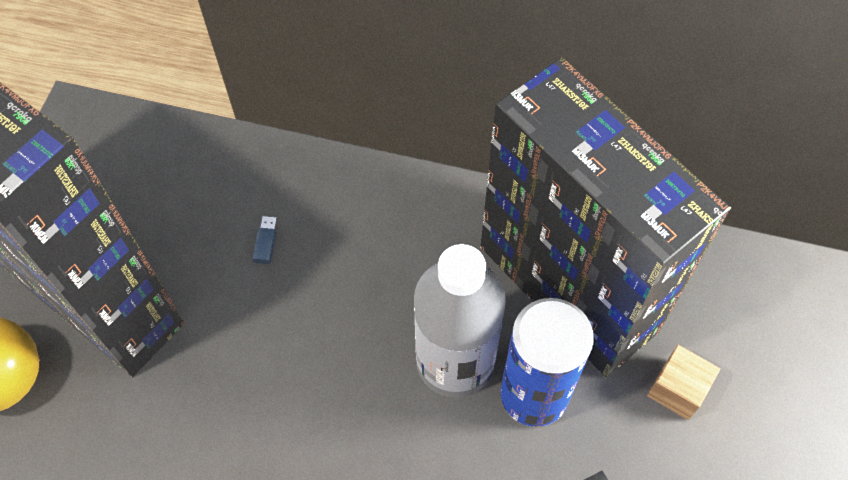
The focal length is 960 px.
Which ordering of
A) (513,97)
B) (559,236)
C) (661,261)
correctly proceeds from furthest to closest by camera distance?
(559,236) > (513,97) > (661,261)

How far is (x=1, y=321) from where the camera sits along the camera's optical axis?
72.6 centimetres

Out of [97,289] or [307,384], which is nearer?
[97,289]

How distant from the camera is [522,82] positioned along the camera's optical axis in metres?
1.181

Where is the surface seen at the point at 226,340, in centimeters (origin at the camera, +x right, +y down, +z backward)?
(-15.9, 8.1, -77.7)

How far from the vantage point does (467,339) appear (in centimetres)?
64.5

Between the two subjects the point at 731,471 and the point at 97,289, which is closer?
the point at 97,289

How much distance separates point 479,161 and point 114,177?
630 mm

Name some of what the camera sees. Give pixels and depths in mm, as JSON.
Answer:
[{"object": "can", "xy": [545, 361], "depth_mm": 626}, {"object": "cube", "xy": [683, 382], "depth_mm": 722}]

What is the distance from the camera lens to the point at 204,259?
81.0 centimetres

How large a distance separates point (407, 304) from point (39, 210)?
1.063 ft

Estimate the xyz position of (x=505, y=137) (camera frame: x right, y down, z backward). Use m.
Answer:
(0.054, -0.068, -0.644)

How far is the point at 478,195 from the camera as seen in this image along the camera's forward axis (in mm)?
836

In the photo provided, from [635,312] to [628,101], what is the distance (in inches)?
22.43

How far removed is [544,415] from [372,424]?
133mm

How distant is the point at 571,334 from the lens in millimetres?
635

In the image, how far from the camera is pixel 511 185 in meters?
0.684

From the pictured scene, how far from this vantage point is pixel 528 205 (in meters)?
0.681
